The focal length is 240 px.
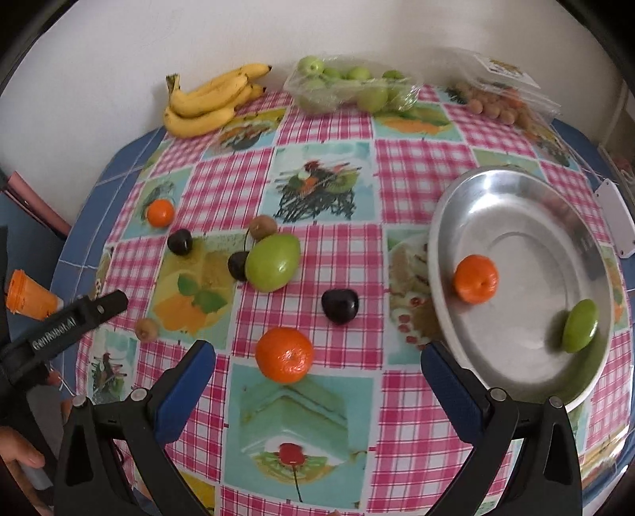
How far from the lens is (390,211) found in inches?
8.65

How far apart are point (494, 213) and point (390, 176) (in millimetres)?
118

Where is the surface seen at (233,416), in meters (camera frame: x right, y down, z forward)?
(-0.069, 0.121, 0.171)

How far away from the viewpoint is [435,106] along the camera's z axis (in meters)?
0.283

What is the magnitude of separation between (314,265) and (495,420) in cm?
18.1

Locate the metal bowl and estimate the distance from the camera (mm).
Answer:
(448, 222), 182 mm

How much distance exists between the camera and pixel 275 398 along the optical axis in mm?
173

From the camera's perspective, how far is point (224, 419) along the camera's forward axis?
0.171 meters

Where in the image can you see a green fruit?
[580, 325]

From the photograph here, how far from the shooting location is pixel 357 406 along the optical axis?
16.1cm

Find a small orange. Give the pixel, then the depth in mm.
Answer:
(160, 212), 252 mm

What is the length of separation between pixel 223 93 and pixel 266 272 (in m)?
0.336

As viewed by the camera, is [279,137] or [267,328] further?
[279,137]

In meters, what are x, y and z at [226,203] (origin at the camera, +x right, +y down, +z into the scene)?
(-0.105, -0.082, 0.264)

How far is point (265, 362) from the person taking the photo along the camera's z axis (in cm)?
15.4

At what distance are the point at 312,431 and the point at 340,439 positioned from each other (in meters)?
0.022

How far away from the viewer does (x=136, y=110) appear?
0.382 meters

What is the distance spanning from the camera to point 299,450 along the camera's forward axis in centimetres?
15.2

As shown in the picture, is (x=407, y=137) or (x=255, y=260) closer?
(x=255, y=260)

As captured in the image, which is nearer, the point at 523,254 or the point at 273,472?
the point at 273,472
